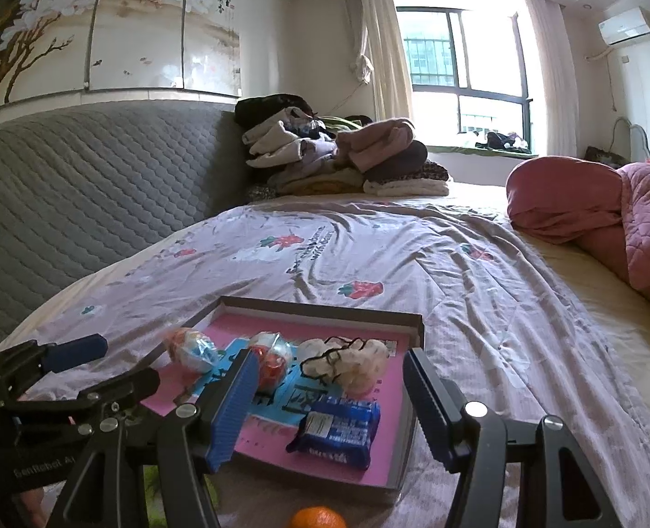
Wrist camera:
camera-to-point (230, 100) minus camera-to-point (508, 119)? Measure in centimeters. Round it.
Looks like -95 cm.

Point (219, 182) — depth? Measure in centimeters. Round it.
Close to 123 cm.

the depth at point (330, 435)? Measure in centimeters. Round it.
Roughly 19 cm from the viewpoint.

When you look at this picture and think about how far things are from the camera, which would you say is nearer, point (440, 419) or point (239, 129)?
Should be point (440, 419).

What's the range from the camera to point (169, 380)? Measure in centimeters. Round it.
Maybe 28 cm.

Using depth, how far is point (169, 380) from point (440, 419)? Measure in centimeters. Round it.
Looks like 32 cm.

